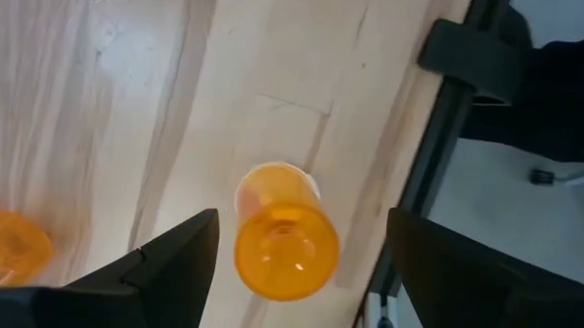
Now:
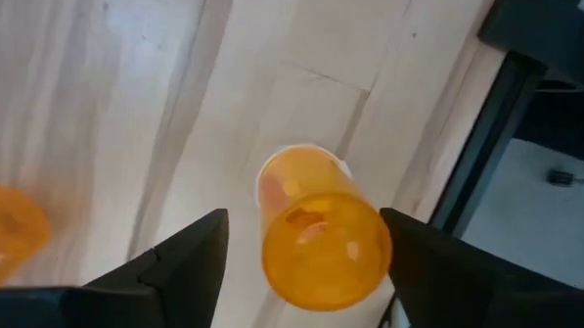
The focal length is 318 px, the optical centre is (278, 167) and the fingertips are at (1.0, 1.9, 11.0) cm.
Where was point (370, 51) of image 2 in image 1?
[326, 80]
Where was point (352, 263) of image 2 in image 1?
[309, 261]
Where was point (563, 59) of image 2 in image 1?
[489, 79]
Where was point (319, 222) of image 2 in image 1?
[283, 228]
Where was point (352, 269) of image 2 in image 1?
[309, 267]
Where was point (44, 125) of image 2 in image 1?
[47, 155]
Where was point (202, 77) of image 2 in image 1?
[184, 107]
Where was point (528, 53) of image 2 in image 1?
[460, 76]
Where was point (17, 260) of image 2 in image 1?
[26, 276]
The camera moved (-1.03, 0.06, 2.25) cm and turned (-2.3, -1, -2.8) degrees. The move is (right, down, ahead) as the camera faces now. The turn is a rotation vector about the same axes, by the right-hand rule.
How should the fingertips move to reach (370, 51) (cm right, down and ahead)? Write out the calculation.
In image 1: (326, 80)
Lens distortion: small
With the camera's turn undone = (326, 80) rotated by (2.3, 1, 2.8) degrees = (337, 68)
Disparity in x = 337 - 370 = -33 px
Pixels from centre = 337 - 278 = 59 px
Depth = (focal length * move right - pixels from centre * move ahead) / disparity = (318 * (-1.03) - 59 * 2.25) / (-33) = (-327.54 - 132.75) / (-33) = -460.29 / (-33) = 13.9 cm
Right of the camera = (x - centre x) * depth / focal length = (370 - 278) * 13.9 / 318 = 4.0 cm
Down from the camera = (y - centre y) * depth / focal length = (51 - 167) * 13.9 / 318 = -5.1 cm
Offset = (right, down, depth) - fingertips = (4.0, -5.1, 13.9) - (1.0, 1.9, 11.0) = (3.0, -7.0, 2.9) cm
Between the fingers? no
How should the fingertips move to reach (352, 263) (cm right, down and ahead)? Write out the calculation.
In image 1: (309, 261)
Lens distortion: small
With the camera's turn undone = (309, 261) rotated by (2.3, 1, 2.8) degrees = (310, 249)
Disparity in x = 310 - 352 = -42 px
Pixels from centre = 310 - 278 = 32 px
Depth = (focal length * move right - pixels from centre * move ahead) / disparity = (318 * (-1.03) - 32 * 2.25) / (-42) = (-327.54 - 72) / (-42) = -399.54 / (-42) = 9.5 cm
Right of the camera = (x - centre x) * depth / focal length = (352 - 278) * 9.5 / 318 = 2.2 cm
Down from the camera = (y - centre y) * depth / focal length = (263 - 167) * 9.5 / 318 = 2.9 cm
Offset = (right, down, depth) - fingertips = (2.2, 2.9, 9.5) - (1.0, 1.9, 11.0) = (1.2, 1.0, -1.5) cm
Between the fingers? yes
